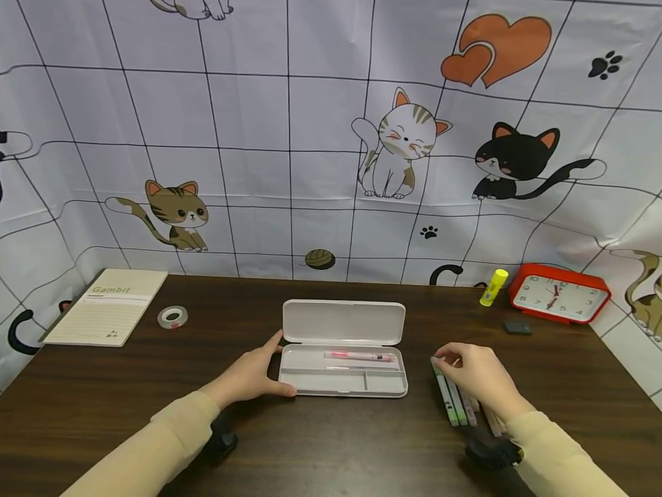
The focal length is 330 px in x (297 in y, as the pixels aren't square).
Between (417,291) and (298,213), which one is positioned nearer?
(298,213)

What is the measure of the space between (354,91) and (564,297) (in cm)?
57.2

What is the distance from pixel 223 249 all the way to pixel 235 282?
8.7cm

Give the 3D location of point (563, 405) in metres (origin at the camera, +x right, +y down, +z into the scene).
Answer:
(0.342, 0.256, 0.499)

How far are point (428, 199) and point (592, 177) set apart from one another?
9.47 inches

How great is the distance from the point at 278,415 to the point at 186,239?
401mm

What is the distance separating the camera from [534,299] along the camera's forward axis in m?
0.672

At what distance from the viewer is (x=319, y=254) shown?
684 mm

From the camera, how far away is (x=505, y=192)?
60.3 cm

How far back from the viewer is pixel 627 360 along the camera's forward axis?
0.583 m

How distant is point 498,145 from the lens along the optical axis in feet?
1.725

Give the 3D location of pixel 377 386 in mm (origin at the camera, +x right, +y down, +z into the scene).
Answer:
(72, 238, 518)

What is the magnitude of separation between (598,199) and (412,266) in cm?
33.1

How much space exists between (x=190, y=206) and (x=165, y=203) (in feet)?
0.150

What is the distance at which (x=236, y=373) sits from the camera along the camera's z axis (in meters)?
0.445

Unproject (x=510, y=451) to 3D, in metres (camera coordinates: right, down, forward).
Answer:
(0.209, 0.262, 0.393)

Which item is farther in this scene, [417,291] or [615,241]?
[417,291]

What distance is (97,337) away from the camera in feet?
1.872

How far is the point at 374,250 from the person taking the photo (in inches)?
26.65

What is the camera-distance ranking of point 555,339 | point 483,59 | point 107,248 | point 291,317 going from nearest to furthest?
point 483,59, point 291,317, point 555,339, point 107,248

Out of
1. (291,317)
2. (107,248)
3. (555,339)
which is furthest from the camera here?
(107,248)

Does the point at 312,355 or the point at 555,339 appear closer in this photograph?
the point at 312,355

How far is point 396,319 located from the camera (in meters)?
0.553
